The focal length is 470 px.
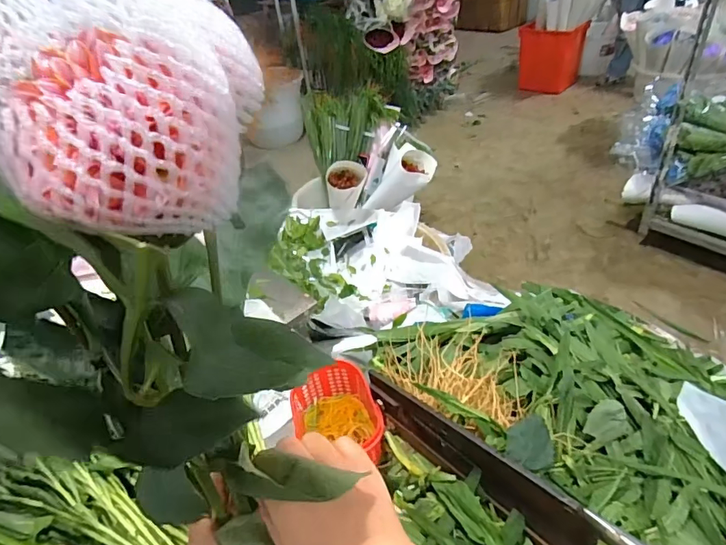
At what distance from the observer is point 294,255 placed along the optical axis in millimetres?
1640

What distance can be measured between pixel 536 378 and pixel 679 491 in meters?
0.276

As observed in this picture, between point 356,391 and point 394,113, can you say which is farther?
point 394,113

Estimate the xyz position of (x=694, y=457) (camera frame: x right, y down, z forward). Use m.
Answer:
(0.549, 0.307, 0.785)

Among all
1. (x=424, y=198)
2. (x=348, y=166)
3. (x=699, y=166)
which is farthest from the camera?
(x=424, y=198)

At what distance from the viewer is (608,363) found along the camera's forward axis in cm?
84.5

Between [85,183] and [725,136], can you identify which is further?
[725,136]

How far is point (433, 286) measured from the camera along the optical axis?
1360 millimetres

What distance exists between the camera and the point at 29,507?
0.686 metres

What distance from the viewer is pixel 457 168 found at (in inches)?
113.05

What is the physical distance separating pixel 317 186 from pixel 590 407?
1616mm

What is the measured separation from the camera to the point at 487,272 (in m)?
2.150

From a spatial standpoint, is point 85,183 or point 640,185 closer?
point 85,183

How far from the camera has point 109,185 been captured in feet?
0.511

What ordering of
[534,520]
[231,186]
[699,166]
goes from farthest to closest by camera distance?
[699,166] > [534,520] > [231,186]

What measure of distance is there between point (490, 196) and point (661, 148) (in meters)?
0.893

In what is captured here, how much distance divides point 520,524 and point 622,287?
1.745 m

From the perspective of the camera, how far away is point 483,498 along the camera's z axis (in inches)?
26.04

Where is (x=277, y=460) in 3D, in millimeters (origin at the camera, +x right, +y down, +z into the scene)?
(-58, 126, 319)

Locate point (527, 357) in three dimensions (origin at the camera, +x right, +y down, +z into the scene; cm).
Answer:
(28.3, 14.7, 81.9)

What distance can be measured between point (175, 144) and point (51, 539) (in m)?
0.772

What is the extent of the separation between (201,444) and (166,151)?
13.1cm

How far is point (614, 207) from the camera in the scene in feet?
7.277
